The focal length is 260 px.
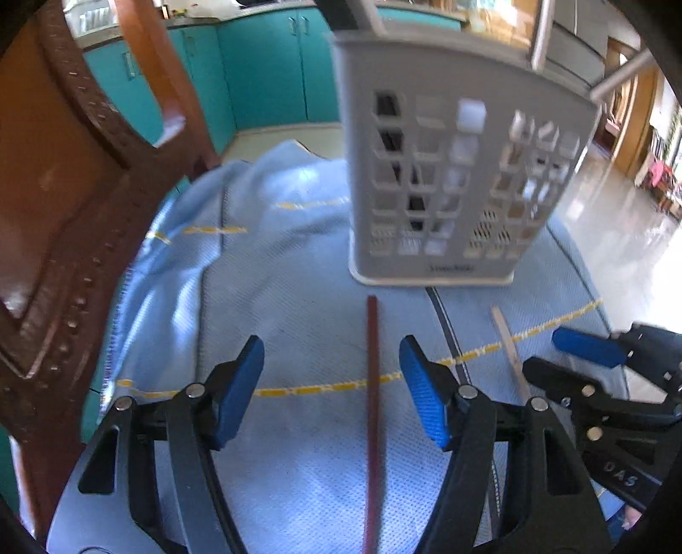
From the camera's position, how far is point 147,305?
15.9 cm

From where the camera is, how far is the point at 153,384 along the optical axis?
13.0cm

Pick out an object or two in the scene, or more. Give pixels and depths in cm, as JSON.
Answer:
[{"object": "dark red chopstick", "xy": [373, 409], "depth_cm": 12.9}, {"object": "pale wooden chopstick", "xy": [510, 350], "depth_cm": 14.1}, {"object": "white slotted utensil basket", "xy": [460, 171], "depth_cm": 10.6}]

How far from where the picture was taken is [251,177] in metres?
0.245

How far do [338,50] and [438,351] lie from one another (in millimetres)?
165

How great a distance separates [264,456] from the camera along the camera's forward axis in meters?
0.114

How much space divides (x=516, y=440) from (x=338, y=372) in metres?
0.105

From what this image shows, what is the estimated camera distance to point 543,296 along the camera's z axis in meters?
0.160

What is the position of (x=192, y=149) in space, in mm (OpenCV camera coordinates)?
(-129, -117, 201)

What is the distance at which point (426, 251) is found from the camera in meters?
0.155

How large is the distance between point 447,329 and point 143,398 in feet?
0.665

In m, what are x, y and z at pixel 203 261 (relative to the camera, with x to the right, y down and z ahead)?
(-0.105, -0.011, 0.201)

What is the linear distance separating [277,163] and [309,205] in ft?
0.290

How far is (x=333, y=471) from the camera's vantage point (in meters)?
0.109

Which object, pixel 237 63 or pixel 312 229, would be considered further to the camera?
pixel 237 63

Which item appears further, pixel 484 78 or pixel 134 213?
pixel 134 213

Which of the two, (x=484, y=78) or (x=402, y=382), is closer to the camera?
(x=484, y=78)

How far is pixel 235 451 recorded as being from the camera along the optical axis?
114 millimetres
